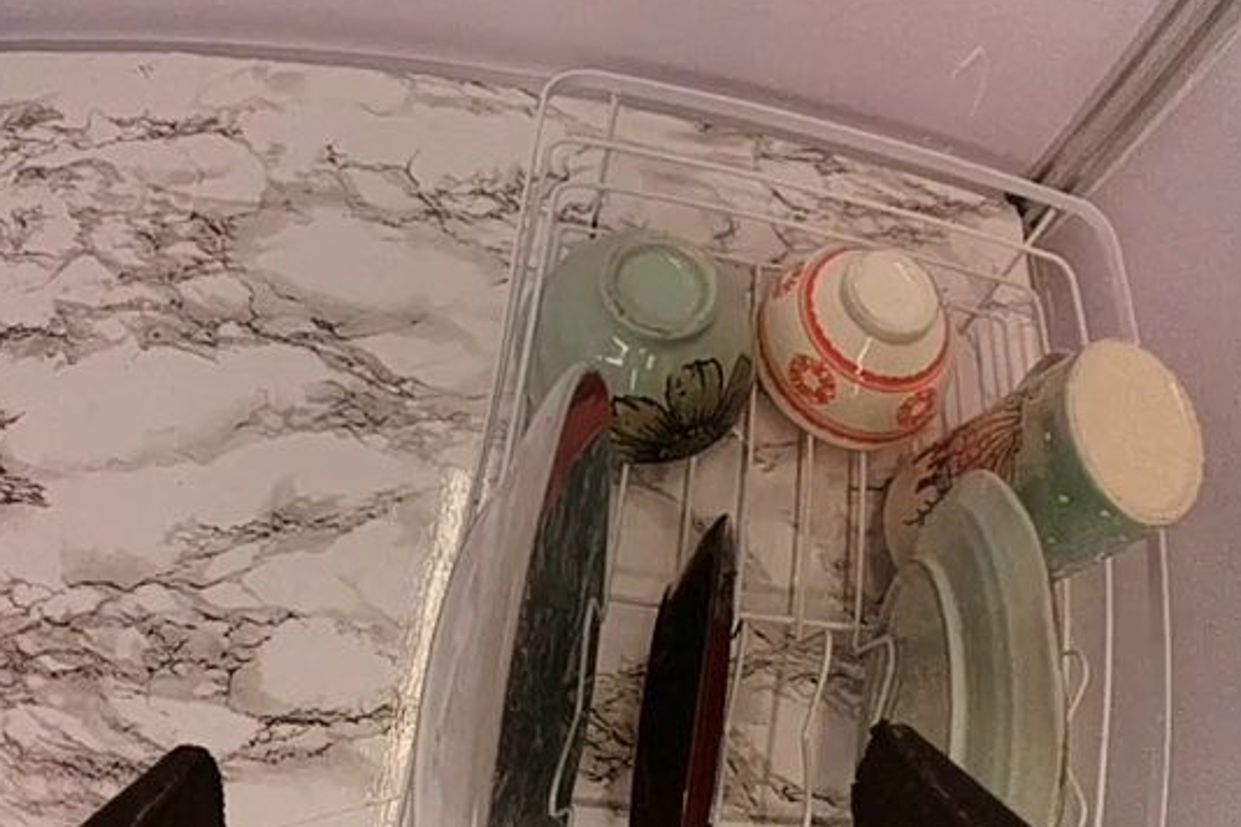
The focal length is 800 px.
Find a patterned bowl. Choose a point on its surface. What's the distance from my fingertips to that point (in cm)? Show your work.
Where the fingertips would meet: pixel (534, 794), depth ≈ 9.4 cm
Patterned bowl: pixel (642, 307), depth ≈ 33.6 cm
Ahead = object depth - fingertip depth = 33.6 - 9.4 = 24.2 cm
Right of the fingertips ≈ 4.8 cm
Down from the fingertips ≈ -8.6 cm
Straight-line distance = √(ahead² + right² + down²) = √(24.2² + 4.8² + (-8.6)²) = 26.1 cm
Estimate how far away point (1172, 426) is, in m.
0.23
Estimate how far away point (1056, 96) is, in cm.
42.6
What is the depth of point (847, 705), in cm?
35.0
